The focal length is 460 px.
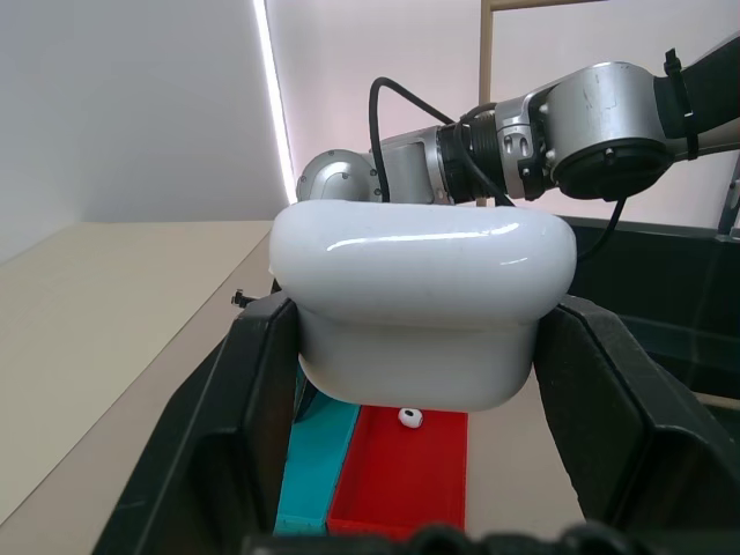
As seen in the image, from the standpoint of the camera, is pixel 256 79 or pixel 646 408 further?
pixel 256 79

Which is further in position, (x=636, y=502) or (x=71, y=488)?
(x=71, y=488)

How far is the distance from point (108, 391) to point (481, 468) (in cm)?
30.3

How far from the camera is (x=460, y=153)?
29.0 cm

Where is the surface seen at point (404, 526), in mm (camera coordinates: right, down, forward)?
(19, 139, 253)

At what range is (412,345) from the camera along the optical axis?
9.2cm

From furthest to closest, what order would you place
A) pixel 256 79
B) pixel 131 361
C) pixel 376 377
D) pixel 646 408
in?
pixel 256 79, pixel 131 361, pixel 376 377, pixel 646 408

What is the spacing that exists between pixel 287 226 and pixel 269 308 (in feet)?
0.053

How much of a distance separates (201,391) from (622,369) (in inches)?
2.43

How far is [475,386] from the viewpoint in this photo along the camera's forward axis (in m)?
0.095

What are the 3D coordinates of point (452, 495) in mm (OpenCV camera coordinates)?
(48, 127, 266)

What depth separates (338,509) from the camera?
0.258 m

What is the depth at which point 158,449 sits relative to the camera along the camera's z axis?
2.40 inches

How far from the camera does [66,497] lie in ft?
0.939

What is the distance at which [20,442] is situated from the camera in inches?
13.02

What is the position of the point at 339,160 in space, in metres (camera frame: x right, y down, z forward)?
(-0.020, -0.079, 0.301)

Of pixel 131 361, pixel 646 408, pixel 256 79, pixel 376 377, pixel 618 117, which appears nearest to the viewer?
pixel 646 408

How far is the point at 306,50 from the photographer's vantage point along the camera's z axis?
36.18 inches

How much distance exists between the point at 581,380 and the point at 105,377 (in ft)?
1.368

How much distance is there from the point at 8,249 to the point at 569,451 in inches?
32.53

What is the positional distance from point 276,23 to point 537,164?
0.816m

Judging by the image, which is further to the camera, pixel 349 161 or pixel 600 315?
pixel 349 161

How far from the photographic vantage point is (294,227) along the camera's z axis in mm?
85
